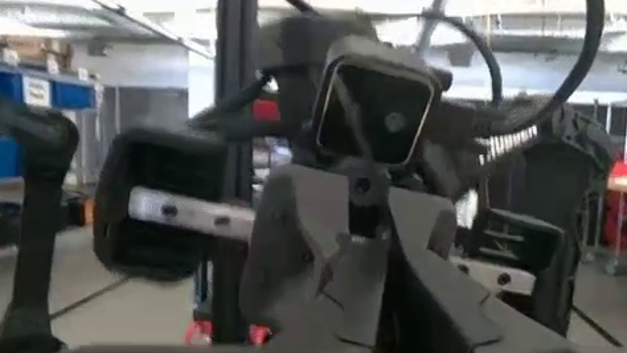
The surface at (392, 213) nearer to the lens than the surface at (605, 292)? Answer yes or no.
Answer: yes
How far is the surface at (316, 179) from me, looking through this camera in inches? Use a full sentence.
Answer: From the viewpoint of this photo, the surface at (316, 179) is 6.2 in away.
How far away does the surface at (302, 52) sit from the point where this was shot in inches? Use a full sentence.
Answer: From where the picture was taken, the surface at (302, 52) is about 9.5 in away.
Okay, the surface at (228, 304) versus the surface at (343, 114): which one's closer to the camera? Use a full sentence.
Answer: Of the surface at (228, 304) and the surface at (343, 114), nearest the camera position is the surface at (343, 114).
How much is the distance from the surface at (392, 213) to the surface at (605, 292) in inches? Use a full sentence.
Answer: The estimated distance from the surface at (605, 292) to the surface at (392, 213) is 146.6 in.
